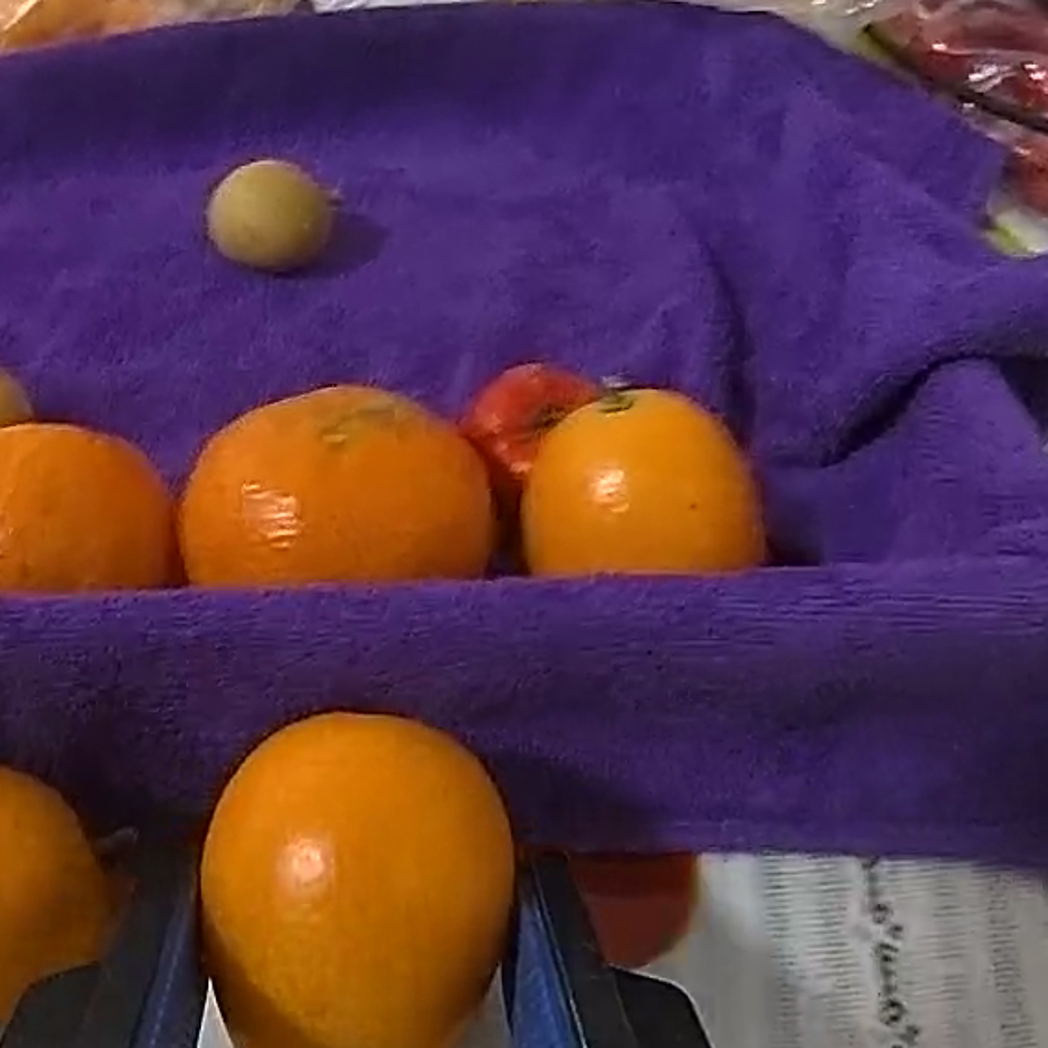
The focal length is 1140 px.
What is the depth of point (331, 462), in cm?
14.4
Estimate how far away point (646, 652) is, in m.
0.119
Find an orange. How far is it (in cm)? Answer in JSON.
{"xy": [355, 910], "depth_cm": 10.1}
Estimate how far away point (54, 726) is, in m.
0.134
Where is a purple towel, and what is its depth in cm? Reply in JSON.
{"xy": [262, 670], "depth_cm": 12.7}
